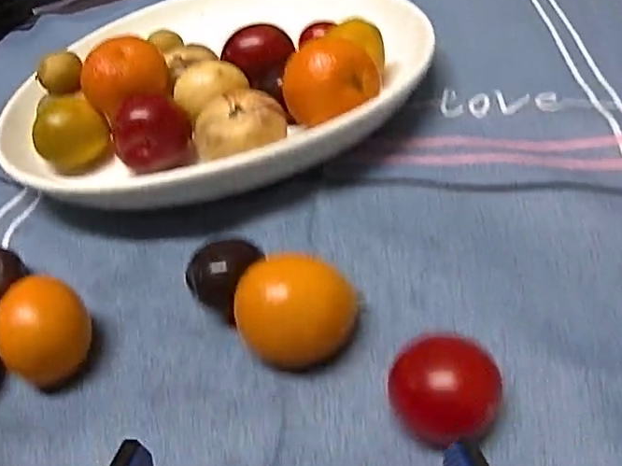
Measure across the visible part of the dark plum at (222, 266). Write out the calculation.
Real span: about 2.6 cm
Edges: (205, 306), (235, 238)
Span in pixels = sqrt((235 - 205)^2 + (306 - 238)^2) = 74 px
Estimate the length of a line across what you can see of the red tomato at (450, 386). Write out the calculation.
Real span: about 3.1 cm
Edges: (391, 404), (500, 372)
Span in pixels = sqrt((500 - 391)^2 + (404 - 372)^2) = 114 px
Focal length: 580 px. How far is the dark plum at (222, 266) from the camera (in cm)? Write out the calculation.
Distance = focal length * real span / span in pixels = 580 * 2.6 / 74 = 20.4 cm
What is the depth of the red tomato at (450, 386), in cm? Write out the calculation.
Distance = focal length * real span / span in pixels = 580 * 3.1 / 114 = 15.8 cm
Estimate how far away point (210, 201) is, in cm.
25.7
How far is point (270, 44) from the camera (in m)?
0.282
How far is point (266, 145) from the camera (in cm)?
24.1
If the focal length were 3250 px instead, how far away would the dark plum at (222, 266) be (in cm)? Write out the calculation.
Distance = focal length * real span / span in pixels = 3250 * 2.6 / 74 = 114.2 cm
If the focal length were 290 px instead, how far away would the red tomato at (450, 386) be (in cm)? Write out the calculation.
Distance = focal length * real span / span in pixels = 290 * 3.1 / 114 = 7.9 cm
